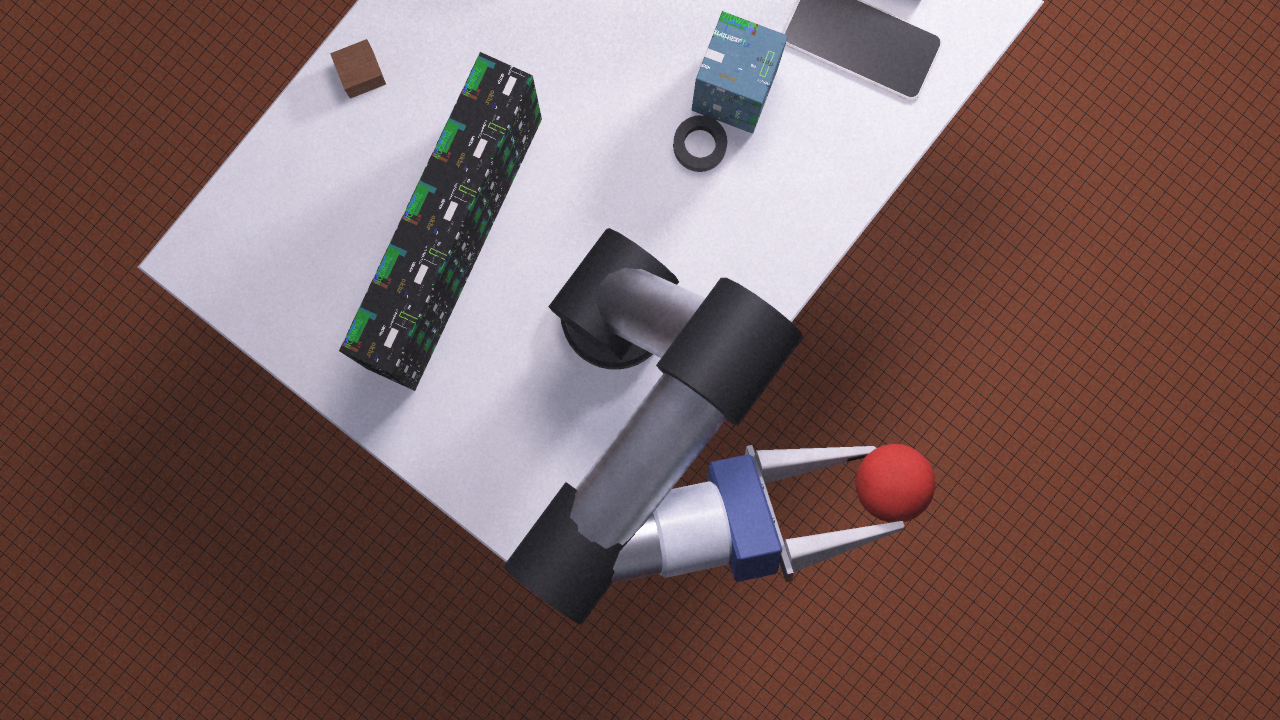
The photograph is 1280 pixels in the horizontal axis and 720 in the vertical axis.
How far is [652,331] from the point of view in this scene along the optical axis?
5.332 feet

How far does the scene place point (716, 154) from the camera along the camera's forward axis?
1932mm

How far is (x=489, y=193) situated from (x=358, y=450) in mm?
861

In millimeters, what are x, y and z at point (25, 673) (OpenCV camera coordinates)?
(-824, 420, 2578)

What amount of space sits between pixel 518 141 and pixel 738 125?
0.23 metres

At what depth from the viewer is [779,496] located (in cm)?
260.4

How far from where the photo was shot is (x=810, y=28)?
1956 mm

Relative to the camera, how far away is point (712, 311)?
154.6 centimetres

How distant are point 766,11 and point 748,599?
0.92 meters

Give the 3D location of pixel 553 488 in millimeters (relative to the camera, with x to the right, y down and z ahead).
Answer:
(-86, 128, 1919)

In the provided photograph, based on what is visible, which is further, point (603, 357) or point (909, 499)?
point (603, 357)

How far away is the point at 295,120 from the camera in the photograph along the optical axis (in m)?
1.95

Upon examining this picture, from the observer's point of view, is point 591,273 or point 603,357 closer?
point 591,273

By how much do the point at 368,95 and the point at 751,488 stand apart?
61.2cm

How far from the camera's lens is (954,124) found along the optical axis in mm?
2653

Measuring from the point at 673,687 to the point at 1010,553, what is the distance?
49.0 cm

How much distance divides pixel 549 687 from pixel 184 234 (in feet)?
3.01

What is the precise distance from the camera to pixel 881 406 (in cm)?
261.6

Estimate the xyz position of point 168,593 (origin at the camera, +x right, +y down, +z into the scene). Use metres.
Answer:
(-0.635, 0.314, 2.588)

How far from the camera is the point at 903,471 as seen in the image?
165.0 cm

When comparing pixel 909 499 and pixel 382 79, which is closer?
pixel 909 499
